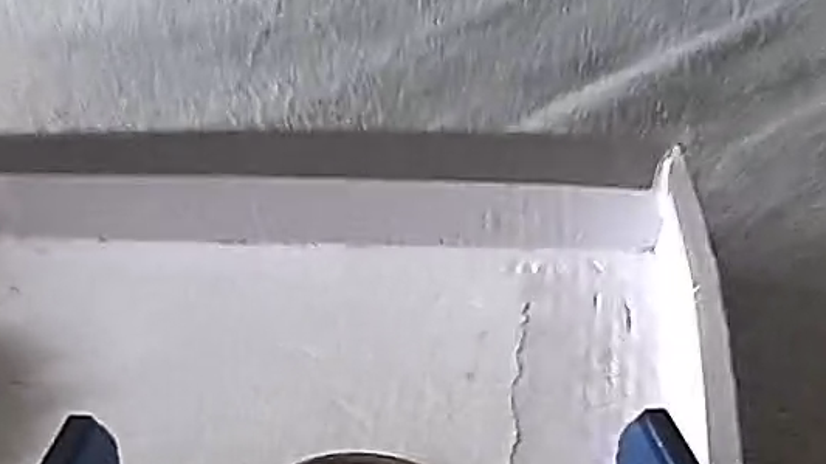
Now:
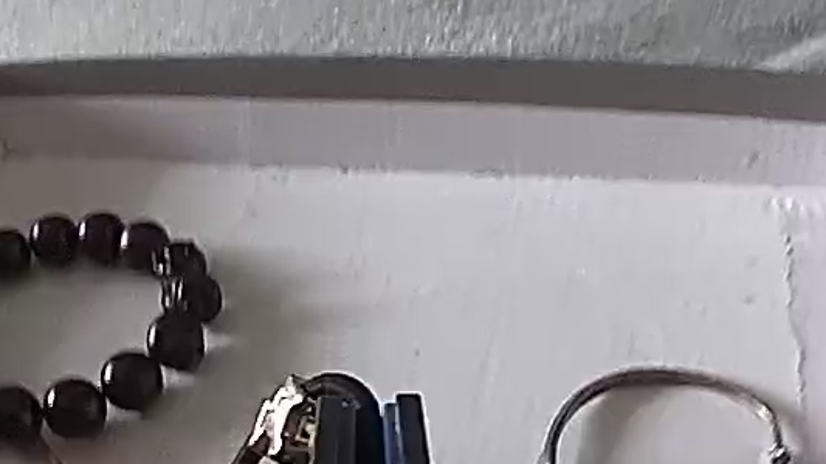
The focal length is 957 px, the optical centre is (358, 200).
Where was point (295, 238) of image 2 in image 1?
[48, 312]
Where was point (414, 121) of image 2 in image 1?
[156, 194]
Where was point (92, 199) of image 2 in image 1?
out of view
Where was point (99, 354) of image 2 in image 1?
out of view
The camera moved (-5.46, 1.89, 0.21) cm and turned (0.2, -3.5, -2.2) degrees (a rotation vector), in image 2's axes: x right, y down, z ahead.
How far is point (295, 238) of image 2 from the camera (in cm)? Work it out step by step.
Match in image 1: (48, 312)
Lens distortion: too large to triangulate
Depth by eye: about 25.5 cm
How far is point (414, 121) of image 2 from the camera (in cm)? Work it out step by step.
Match in image 1: (156, 194)
Lens distortion: small
Corrected for the turn = (156, 194) rotated by (-0.2, 3.5, 2.2) degrees = (217, 191)
Disparity in x = 217 - 414 = -197 px
Pixels from centre = 217 - 358 = -141 px
Depth = (focal length * move right - pixels from centre * move ahead) / disparity = (957 * (-5.46) - (-141) * 0.21) / (-197) = (-5225.22 - (-29.61)) / (-197) = -5195.61 / (-197) = 26.4 cm
